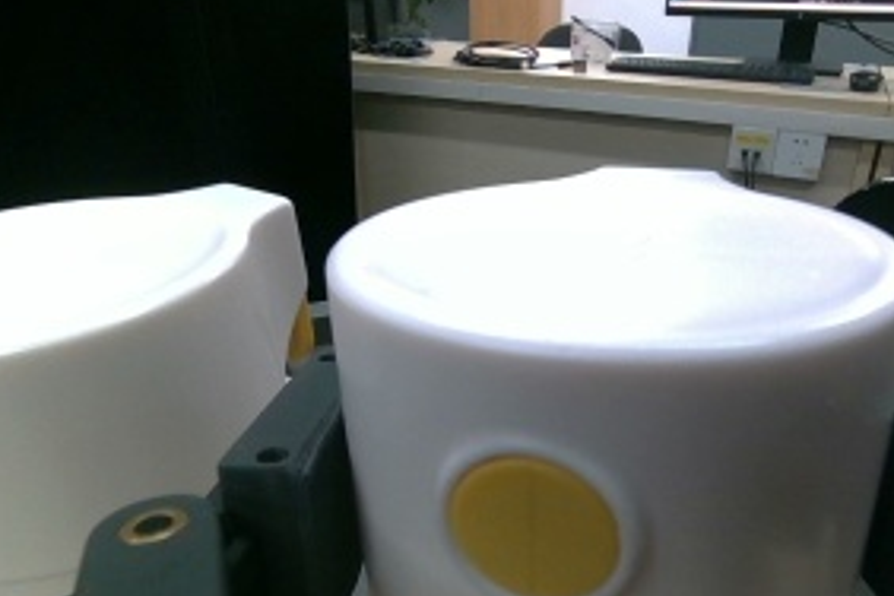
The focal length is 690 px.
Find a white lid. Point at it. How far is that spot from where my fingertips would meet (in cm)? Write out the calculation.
Where the fingertips would meet: pixel (585, 382), depth ≈ 11.2 cm
White lid: pixel (622, 356), depth ≈ 5.6 cm
Forward = object depth - fingertip depth = 5.6 - 11.2 = -5.6 cm
Right of the fingertips ≈ -0.1 cm
Down from the fingertips ≈ -0.5 cm
Straight-line distance = √(forward² + right² + down²) = √((-5.6)² + (-0.1)² + (-0.5)²) = 5.6 cm
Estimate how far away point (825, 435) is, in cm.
6.2
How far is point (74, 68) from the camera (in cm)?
128.1
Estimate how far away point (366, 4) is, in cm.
184.8
